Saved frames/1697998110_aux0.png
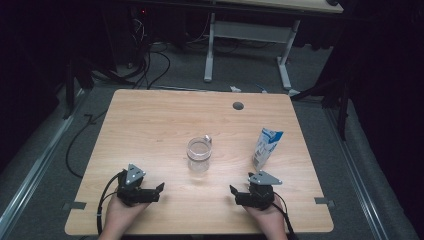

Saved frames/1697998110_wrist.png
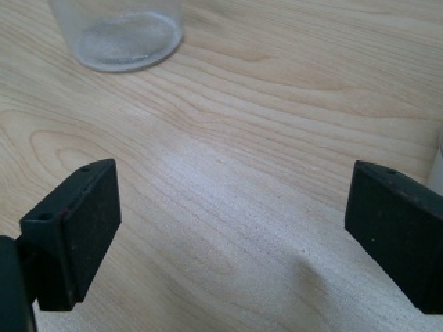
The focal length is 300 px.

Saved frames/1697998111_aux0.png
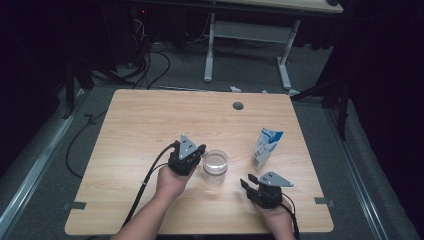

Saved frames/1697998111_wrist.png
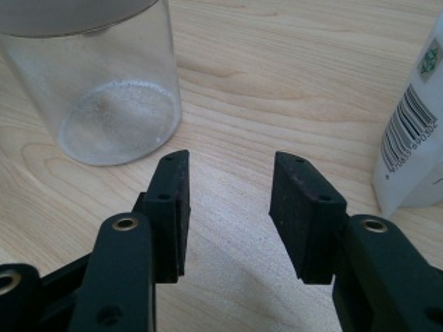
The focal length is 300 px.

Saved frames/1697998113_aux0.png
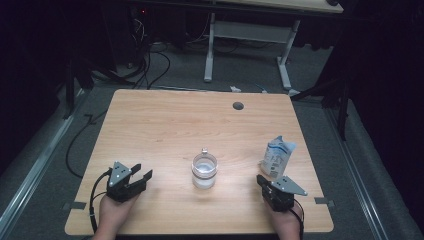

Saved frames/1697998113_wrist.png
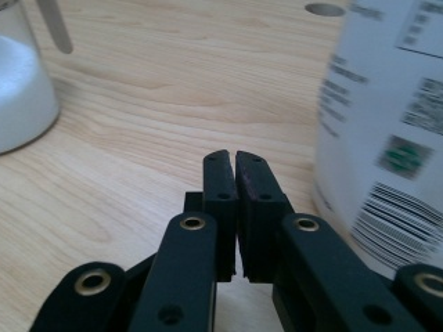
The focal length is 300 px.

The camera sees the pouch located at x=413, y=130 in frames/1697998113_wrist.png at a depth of 9.6 cm.
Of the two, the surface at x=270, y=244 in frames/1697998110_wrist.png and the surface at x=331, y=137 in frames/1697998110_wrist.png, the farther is the surface at x=331, y=137 in frames/1697998110_wrist.png.
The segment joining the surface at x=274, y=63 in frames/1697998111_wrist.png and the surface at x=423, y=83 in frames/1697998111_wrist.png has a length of 11.9 cm.
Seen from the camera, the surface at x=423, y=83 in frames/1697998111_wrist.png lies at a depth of 12.1 cm.
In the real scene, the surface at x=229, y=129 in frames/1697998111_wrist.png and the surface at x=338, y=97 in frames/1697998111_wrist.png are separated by 7.7 cm, point to point.
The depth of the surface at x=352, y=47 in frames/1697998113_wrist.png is 10.1 cm.
